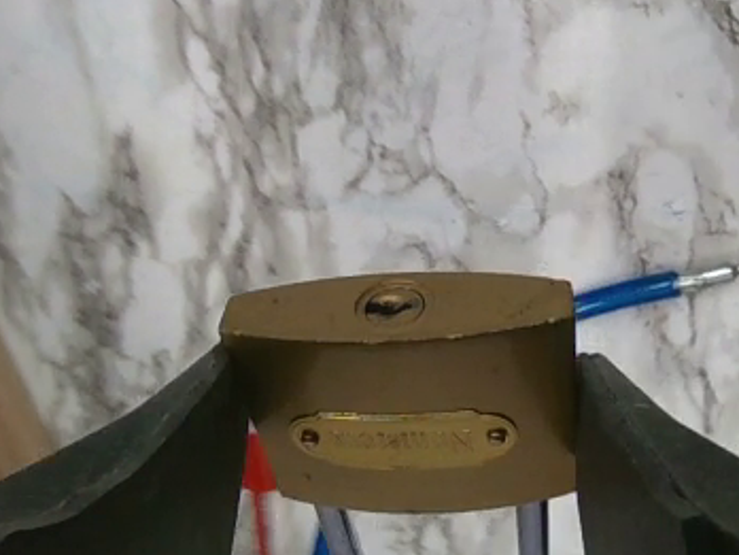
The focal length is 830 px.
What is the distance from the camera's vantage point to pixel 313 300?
139mm

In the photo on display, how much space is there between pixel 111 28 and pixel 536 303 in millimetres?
397

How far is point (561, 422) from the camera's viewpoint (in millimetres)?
134

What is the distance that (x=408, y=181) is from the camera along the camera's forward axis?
40.6 cm

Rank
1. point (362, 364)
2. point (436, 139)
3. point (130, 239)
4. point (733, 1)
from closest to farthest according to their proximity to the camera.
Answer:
point (362, 364), point (733, 1), point (436, 139), point (130, 239)

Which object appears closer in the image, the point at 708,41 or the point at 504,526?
the point at 708,41

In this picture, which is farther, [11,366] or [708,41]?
[11,366]

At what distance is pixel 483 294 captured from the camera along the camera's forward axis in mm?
133

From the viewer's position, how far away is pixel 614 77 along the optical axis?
0.365 m

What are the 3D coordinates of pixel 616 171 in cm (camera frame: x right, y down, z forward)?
(11.2, -4.8, 36.8)

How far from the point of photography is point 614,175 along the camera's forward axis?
368 mm

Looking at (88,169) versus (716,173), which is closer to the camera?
(716,173)

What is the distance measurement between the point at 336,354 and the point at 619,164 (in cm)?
27.3

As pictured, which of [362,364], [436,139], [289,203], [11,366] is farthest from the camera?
[11,366]

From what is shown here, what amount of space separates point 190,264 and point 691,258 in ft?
0.845

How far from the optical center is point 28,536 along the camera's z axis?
7.5 centimetres

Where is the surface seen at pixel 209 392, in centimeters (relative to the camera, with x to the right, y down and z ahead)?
(-2.3, 1.7, 12.3)

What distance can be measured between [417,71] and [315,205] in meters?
0.084

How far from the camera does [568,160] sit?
376mm

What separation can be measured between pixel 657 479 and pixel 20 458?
476mm

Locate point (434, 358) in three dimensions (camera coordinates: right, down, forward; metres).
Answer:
(0.010, 0.012, 0.125)

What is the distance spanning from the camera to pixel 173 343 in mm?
464

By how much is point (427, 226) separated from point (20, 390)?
265mm
